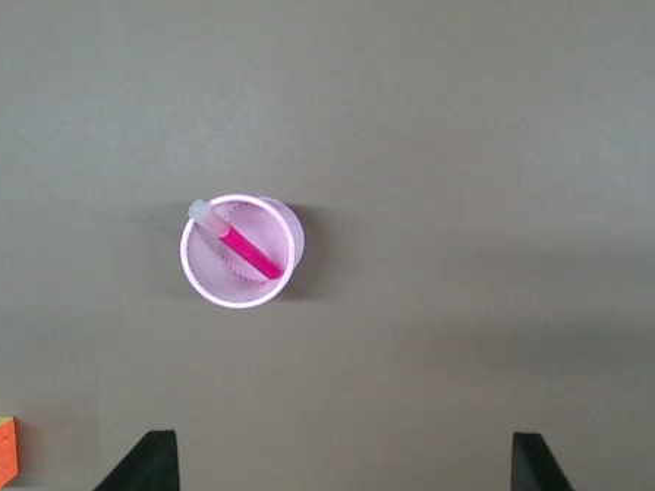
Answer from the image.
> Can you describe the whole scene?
A camera looks down on a mostly empty grey surface where a light pink cup holds a bright pink stick-like object with a pale end. Part of an orange object shows at the left edge, and two dark gripper fingers poke in from the bottom.
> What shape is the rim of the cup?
The rim of the cup is round.
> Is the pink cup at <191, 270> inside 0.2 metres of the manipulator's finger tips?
no
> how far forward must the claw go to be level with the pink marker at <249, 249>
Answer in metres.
0.326 metres
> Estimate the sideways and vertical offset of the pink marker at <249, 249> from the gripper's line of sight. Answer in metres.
left: 0.102 metres and up: 0.036 metres
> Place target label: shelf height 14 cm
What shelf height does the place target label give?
14 cm
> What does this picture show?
It shows a pale pink cup with a bright pink marker-like object in it on a plain grey surface, seen from above.
